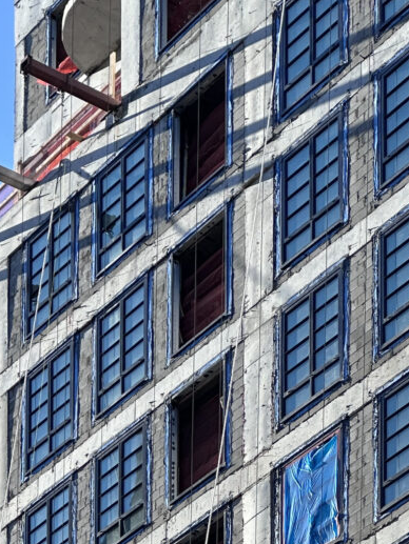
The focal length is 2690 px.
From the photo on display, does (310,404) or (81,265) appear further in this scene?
(81,265)

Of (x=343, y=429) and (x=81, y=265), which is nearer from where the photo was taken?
(x=343, y=429)

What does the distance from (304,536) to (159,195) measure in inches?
542

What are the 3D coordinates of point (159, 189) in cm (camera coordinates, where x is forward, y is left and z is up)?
(7595, 126, 232)

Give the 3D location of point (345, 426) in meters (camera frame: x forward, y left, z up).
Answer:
(65.38, -3.42, -3.77)

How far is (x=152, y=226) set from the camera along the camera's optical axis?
7582cm

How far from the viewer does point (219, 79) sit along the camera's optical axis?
75.5 metres

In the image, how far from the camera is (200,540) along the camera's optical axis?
70697 mm

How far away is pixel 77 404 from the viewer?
254 ft

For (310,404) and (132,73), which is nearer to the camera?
(310,404)

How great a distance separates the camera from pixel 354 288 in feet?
217

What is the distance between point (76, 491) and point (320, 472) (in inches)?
491

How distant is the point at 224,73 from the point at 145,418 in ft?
32.3

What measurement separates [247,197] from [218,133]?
13.3ft

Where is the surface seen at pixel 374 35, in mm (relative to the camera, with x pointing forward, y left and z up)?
(67967, -4295, 5985)

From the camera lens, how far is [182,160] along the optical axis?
76.2m

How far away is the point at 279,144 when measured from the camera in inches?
2797

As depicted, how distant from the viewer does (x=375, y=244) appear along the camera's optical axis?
6586 cm

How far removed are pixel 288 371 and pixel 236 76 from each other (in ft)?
31.9

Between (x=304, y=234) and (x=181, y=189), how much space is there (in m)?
7.51

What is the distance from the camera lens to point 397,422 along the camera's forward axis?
63.5m
